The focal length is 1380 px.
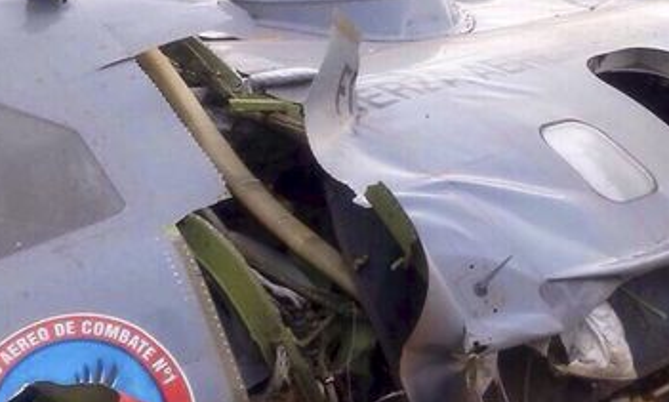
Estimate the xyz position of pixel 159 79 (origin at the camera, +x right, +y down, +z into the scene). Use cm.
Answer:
(-56, -39, 447)

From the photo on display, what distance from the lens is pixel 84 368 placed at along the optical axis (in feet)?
12.1

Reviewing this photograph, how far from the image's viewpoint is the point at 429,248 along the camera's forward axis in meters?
4.27

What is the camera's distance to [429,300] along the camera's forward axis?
4.01 metres

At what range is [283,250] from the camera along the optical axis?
444cm

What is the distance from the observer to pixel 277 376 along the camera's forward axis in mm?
4051

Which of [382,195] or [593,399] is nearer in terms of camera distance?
[382,195]

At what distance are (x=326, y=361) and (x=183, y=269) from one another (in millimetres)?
630

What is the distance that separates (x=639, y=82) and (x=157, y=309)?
125 inches

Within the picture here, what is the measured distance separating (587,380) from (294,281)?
3.61 ft

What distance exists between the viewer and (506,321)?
426cm

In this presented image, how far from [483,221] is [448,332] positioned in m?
0.52

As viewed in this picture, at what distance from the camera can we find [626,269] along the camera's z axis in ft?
14.9

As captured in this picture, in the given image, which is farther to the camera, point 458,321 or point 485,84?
point 485,84

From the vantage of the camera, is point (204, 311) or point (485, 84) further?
point (485, 84)

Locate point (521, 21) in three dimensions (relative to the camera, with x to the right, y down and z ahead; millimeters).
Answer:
(947, -908, 7037)

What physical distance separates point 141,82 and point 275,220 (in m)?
0.59

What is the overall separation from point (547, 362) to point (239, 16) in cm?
213

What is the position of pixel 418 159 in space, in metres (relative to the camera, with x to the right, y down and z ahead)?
(0.28, -0.14, 4.63)

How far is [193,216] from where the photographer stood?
4.13 metres

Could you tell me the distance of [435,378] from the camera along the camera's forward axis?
4.15m
